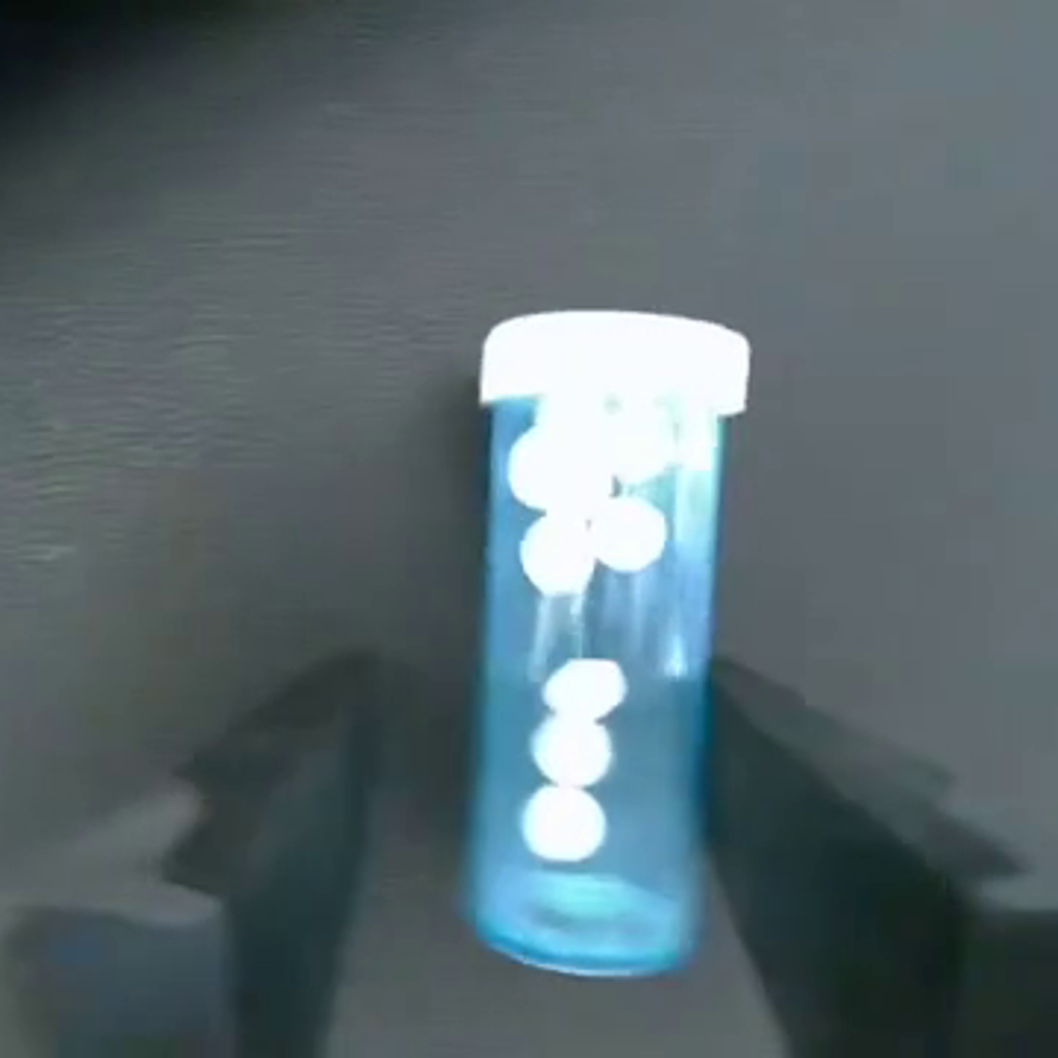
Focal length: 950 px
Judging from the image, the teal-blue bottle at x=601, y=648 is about 2.4 inches long.
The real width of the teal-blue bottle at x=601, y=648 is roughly 0.9 inches.
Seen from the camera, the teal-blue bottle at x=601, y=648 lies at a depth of 3.5 inches.
